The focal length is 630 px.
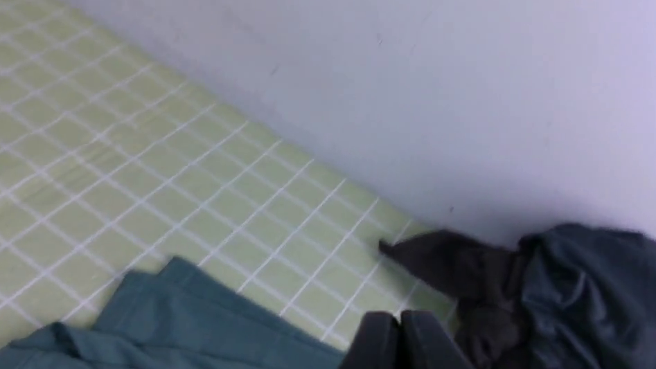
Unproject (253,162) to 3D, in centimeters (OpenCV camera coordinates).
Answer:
(-9.0, -2.7, 77.6)

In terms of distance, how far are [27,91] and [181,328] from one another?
0.387 metres

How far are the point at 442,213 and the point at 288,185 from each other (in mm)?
188

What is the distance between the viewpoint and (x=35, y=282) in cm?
60.5

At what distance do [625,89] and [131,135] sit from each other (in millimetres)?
545

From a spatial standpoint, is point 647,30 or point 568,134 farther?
point 568,134

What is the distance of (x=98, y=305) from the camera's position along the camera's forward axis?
598mm

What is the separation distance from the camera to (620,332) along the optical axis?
53.0 cm

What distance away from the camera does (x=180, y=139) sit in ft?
2.558

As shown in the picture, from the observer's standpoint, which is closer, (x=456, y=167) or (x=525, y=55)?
(x=525, y=55)

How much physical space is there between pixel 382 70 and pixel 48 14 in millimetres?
522

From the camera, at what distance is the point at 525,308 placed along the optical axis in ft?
1.906

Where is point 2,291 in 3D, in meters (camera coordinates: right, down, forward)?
(-0.291, 0.096, 0.591)

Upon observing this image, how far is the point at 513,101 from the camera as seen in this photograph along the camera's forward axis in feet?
1.878

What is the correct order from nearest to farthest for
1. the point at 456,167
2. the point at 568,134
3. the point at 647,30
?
the point at 647,30
the point at 568,134
the point at 456,167

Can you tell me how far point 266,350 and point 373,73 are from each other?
0.971 ft

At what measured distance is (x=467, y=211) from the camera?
690 millimetres

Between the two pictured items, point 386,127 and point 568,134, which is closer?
point 568,134

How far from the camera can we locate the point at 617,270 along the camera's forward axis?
55.8cm

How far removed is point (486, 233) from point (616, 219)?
147 mm

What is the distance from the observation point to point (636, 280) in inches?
21.46

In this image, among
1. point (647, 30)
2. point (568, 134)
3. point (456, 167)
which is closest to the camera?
point (647, 30)

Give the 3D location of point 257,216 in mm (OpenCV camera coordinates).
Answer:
(-79, 36, 714)
